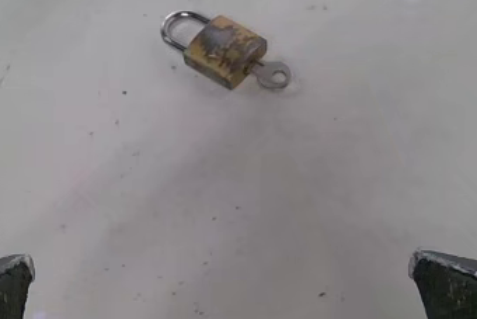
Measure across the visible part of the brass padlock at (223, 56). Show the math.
Real span: about 2.3 cm
Endpoints: (211, 77), (242, 25)
Apparent span = sqrt((242 - 211)^2 + (77 - 25)^2) = 61 px
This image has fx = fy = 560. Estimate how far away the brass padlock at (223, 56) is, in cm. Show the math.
Depth = focal length * real span / apparent span = 560 * 2.3 / 61 = 21.1 cm
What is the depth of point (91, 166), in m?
0.203
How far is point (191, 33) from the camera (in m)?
0.222
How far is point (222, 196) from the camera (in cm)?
18.8
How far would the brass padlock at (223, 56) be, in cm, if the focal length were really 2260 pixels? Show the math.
Depth = focal length * real span / apparent span = 2260 * 2.3 / 61 = 85.2 cm
